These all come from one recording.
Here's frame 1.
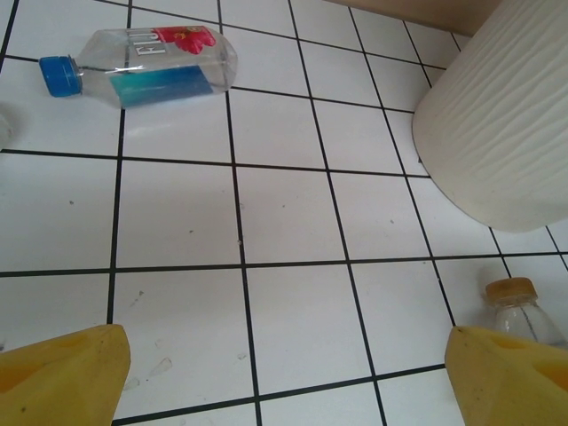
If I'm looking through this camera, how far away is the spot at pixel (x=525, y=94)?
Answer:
Looking through the camera, the spot at pixel (x=525, y=94) is about 290 mm away.
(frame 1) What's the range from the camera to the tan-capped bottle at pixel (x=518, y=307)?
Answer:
The tan-capped bottle at pixel (x=518, y=307) appears at a camera distance of 334 mm.
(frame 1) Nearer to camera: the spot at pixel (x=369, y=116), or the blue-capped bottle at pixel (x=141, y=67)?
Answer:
Between the spot at pixel (x=369, y=116) and the blue-capped bottle at pixel (x=141, y=67), the lens is nearest to the blue-capped bottle at pixel (x=141, y=67).
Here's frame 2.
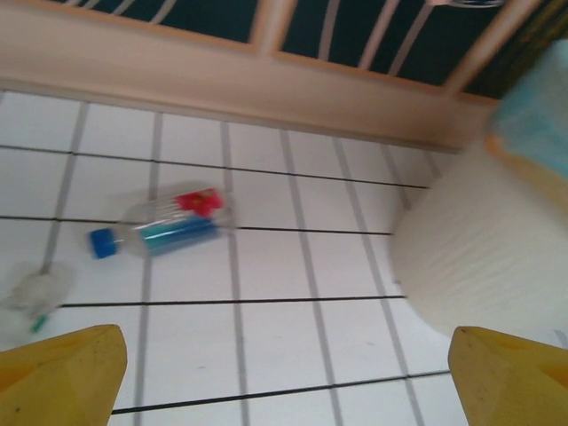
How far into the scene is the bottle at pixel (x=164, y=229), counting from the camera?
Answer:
From the viewpoint of this photo, the bottle at pixel (x=164, y=229) is 418 mm away.
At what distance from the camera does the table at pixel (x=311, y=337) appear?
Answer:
The camera sees the table at pixel (x=311, y=337) at a depth of 409 mm.
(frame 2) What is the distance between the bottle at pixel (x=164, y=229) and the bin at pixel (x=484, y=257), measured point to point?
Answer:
Taking depth into account, the bottle at pixel (x=164, y=229) and the bin at pixel (x=484, y=257) are 352 mm apart.
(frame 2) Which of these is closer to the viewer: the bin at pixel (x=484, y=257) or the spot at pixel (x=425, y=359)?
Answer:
Between the bin at pixel (x=484, y=257) and the spot at pixel (x=425, y=359), the one more in the foreground is the bin at pixel (x=484, y=257).
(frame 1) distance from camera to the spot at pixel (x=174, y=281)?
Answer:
From the lens, the spot at pixel (x=174, y=281) is about 269 mm away.
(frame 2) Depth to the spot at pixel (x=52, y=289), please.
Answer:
Measured from the camera, the spot at pixel (x=52, y=289) is 352 mm away.
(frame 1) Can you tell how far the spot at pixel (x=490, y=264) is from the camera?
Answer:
The distance between the lens and the spot at pixel (x=490, y=264) is 383 mm.
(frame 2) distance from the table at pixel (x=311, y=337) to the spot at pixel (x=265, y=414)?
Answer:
From the table at pixel (x=311, y=337) to the spot at pixel (x=265, y=414) it is 96 mm.
